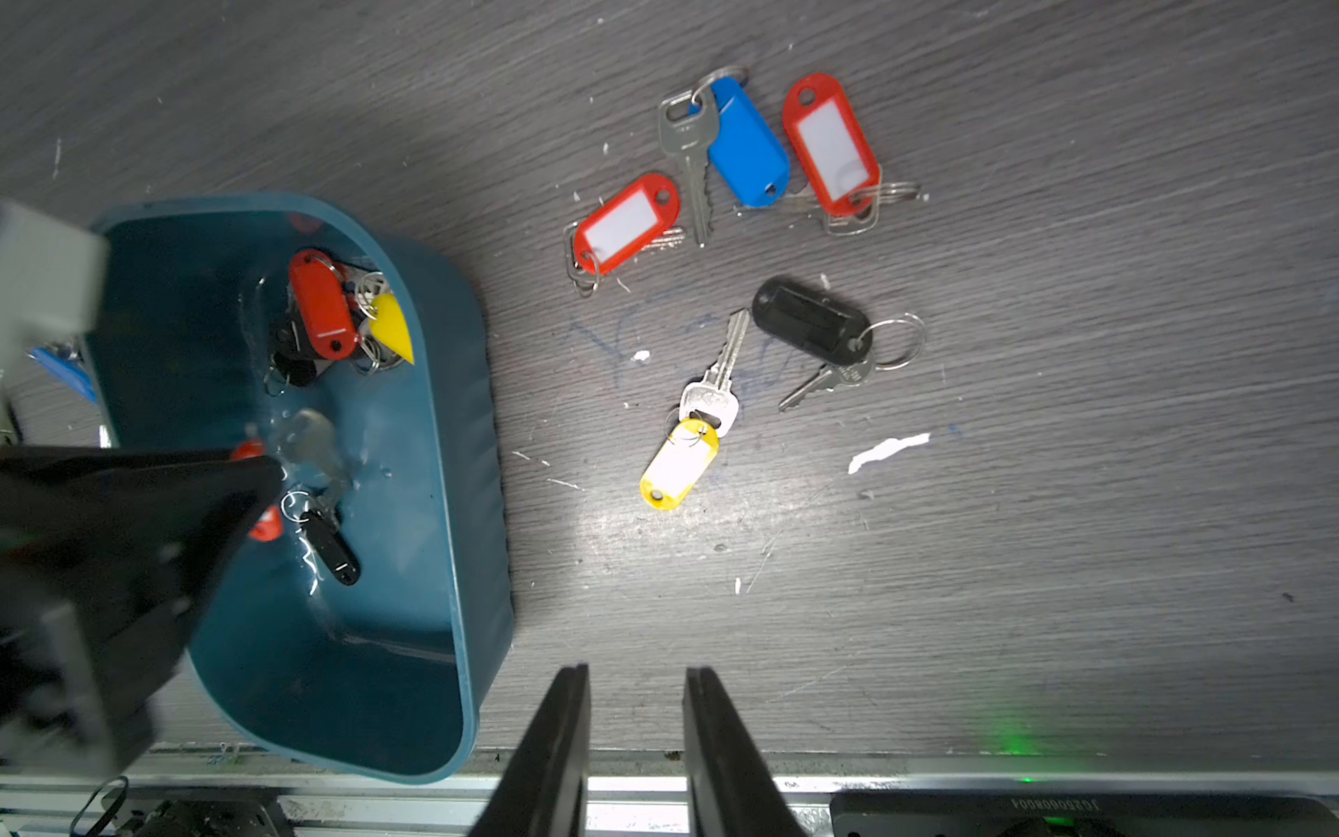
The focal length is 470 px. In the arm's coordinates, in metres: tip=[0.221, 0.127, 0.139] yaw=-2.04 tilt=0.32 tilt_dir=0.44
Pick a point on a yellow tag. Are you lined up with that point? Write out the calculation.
Yellow tag: pixel (690, 448)
Where the gripper would land: (725, 460)
Offset right in the image: about -0.015 m
Offset up in the image: about 0.006 m
Image right, in the arm's axes = (cos(yaw), sin(yaw)) = (cos(-2.04), sin(-2.04)) = (-0.452, -0.892)
Image up, in the arm's axes = (-sin(yaw), cos(yaw)) = (0.892, -0.452)
Move = offset right * image right + offset up * image up = -0.015 * (-0.452, -0.892) + 0.006 * (0.892, -0.452) = (0.012, 0.011) m
Target = tip + move = (0.221, 0.127) + (0.012, 0.011) = (0.233, 0.138) m
Length of the move = sqrt(0.012^2 + 0.011^2) = 0.016 m
Lined up (within 0.02 m)? 0.016 < 0.02, so yes
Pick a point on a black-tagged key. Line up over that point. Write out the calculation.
Black-tagged key: pixel (797, 312)
Where the gripper would land: (725, 460)
Offset right in the image: about 0.026 m
Offset up in the image: about 0.063 m
Image right, in the arm's axes = (cos(yaw), sin(yaw)) = (cos(-2.04), sin(-2.04)) = (-0.452, -0.892)
Image up, in the arm's axes = (-sin(yaw), cos(yaw)) = (0.892, -0.452)
Move = offset right * image right + offset up * image up = 0.026 * (-0.452, -0.892) + 0.063 * (0.892, -0.452) = (0.044, -0.052) m
Target = tip + move = (0.221, 0.127) + (0.044, -0.052) = (0.265, 0.075) m
Length of the move = sqrt(0.044^2 + (-0.052)^2) = 0.068 m
Lined up to begin with (within 0.02 m)? 0.068 >= 0.02, so no
